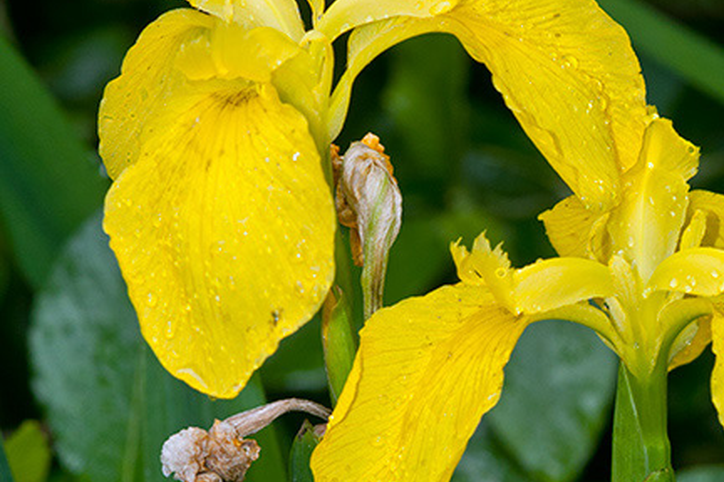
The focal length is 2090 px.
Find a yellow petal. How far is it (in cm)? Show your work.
Location: (225, 231)
Edge pixels: (208, 392), (238, 84)
Size in the image = sqrt((238 - 208)^2 + (392 - 84)^2) = 309 px
Real size ≈ 4.3 cm
Depth = focal length * real size / size in the image = 2090 * 4.3 / 309 = 29.1 cm
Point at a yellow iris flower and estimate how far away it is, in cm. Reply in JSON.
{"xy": [651, 315], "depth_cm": 33.3}
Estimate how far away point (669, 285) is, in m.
0.329
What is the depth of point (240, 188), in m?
0.293
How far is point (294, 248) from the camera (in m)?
0.288
